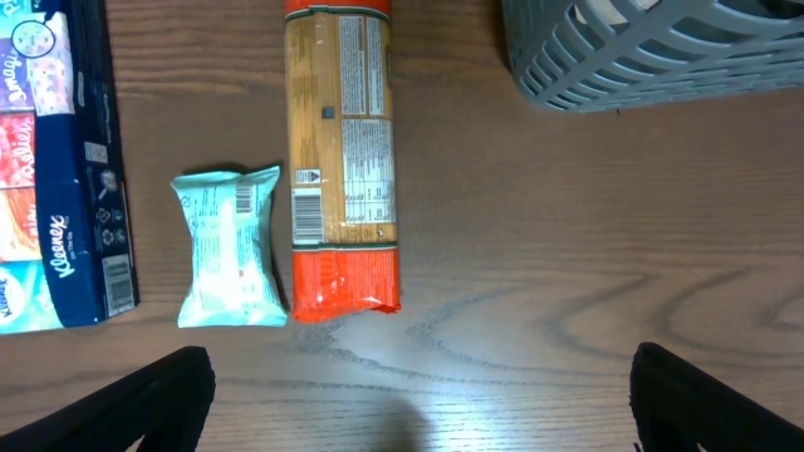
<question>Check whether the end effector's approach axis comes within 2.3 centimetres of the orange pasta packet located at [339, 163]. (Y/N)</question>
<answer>N</answer>
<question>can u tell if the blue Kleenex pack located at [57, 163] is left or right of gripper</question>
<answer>left</answer>
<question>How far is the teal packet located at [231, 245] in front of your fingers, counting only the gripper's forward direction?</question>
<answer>20.3 centimetres</answer>
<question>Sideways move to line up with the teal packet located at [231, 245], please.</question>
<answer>13.2 centimetres left</answer>
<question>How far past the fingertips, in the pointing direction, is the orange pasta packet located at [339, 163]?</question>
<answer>23.0 centimetres</answer>
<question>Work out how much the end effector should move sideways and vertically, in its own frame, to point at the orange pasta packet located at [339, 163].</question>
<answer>4.9 centimetres left / 2.2 centimetres down</answer>
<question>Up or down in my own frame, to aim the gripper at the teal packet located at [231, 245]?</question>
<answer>down</answer>
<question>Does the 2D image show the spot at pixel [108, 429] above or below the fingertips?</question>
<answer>below</answer>
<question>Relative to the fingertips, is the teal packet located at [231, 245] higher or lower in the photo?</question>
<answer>higher</answer>
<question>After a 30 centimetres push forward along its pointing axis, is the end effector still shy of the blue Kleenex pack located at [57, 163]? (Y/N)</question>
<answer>N</answer>
